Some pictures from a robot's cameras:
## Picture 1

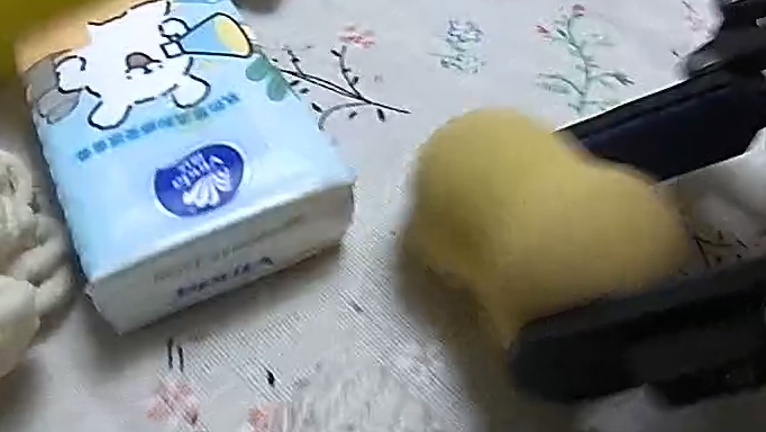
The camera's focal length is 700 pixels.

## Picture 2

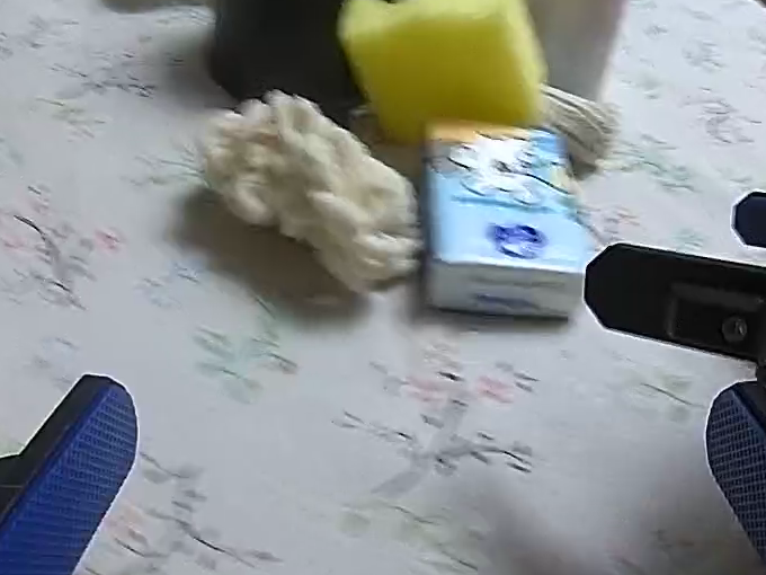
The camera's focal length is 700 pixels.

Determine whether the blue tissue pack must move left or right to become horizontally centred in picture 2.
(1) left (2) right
(1)
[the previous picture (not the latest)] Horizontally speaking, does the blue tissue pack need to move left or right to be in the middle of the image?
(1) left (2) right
(2)
